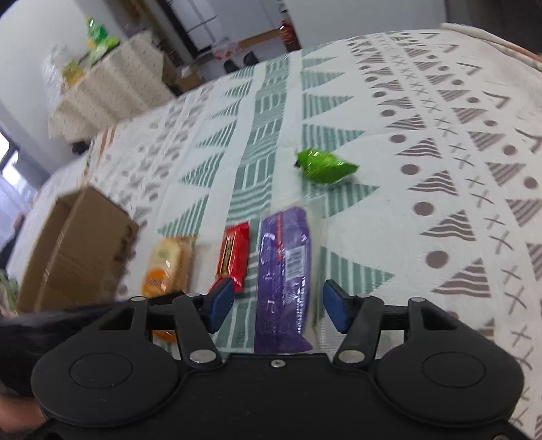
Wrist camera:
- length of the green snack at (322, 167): 4.7 cm
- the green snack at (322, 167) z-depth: 21.3 cm
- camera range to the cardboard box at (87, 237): 22.8 cm
